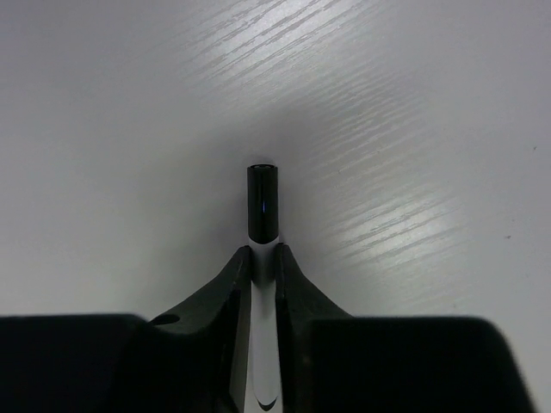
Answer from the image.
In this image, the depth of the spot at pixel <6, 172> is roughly 0.141 m.
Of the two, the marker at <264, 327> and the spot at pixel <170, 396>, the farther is the marker at <264, 327>.
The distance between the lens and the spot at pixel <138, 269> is 0.154 m.
